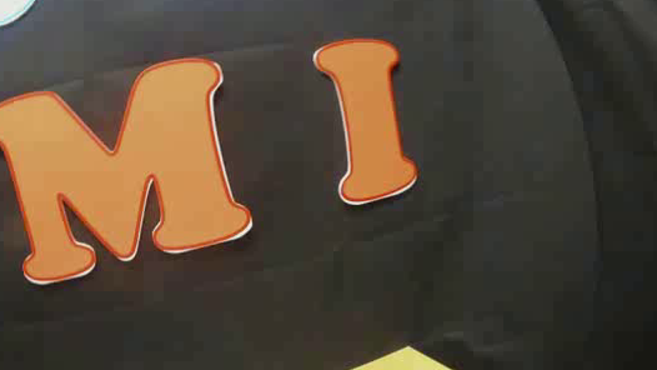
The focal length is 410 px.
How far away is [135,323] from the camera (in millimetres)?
529

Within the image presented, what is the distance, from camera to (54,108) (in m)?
0.44

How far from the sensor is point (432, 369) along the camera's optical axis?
669 millimetres

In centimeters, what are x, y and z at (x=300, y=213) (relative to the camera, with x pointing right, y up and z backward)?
(-4.4, -5.1, -63.7)

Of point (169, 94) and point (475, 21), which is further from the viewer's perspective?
point (475, 21)

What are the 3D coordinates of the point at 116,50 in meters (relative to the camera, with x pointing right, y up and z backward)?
(-0.288, 0.226, -0.483)

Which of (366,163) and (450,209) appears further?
(450,209)

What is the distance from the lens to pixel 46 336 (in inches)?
18.17

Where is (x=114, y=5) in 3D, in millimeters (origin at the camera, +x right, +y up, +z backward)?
(-294, 313, -476)

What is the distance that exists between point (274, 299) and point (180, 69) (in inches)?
17.27

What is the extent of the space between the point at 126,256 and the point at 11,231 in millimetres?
179

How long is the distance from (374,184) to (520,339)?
0.51m

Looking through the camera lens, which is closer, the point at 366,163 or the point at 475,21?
the point at 366,163

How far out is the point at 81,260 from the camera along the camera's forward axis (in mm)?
475

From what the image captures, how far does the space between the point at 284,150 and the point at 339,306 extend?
1.087 feet

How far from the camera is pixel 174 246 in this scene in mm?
544

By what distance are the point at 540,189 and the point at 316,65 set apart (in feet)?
1.73

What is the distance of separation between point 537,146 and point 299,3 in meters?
0.56

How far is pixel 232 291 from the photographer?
1.961ft

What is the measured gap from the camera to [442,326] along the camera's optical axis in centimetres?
81.1

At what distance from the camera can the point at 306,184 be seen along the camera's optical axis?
637mm
